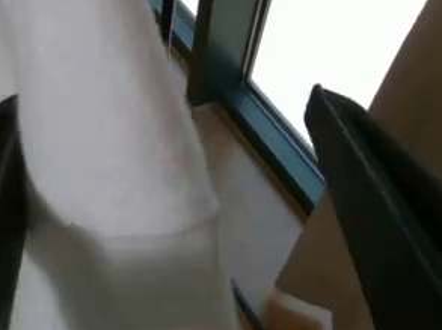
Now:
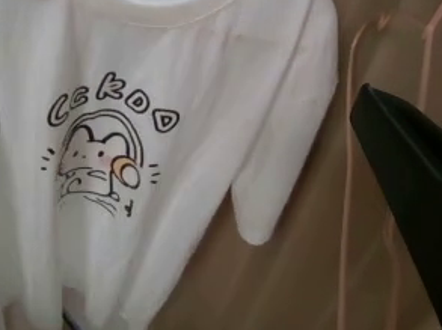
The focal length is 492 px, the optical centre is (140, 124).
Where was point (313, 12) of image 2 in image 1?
out of view
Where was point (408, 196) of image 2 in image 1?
on the gripper
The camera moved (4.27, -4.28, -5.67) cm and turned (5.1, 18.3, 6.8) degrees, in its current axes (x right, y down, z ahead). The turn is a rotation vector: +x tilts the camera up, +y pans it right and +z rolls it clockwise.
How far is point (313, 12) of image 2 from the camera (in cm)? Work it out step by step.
Same point in image 1: out of view, so can't triangulate
Estimated depth ≈ 49.4 cm
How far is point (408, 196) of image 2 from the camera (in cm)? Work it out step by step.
Same point in image 1: it moves with the camera, so can't triangulate
Estimated depth ≈ 13.3 cm
